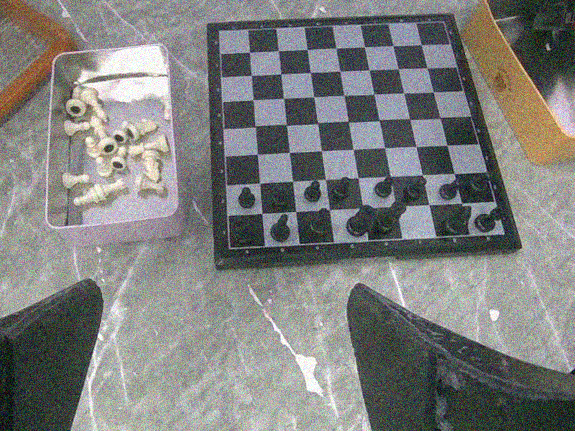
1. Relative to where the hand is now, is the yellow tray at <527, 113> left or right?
right
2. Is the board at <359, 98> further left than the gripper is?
no
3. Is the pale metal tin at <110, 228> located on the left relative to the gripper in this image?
yes
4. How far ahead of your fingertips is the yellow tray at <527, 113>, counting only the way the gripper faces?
28.2 cm
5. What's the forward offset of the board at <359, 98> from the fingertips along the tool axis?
31.0 cm
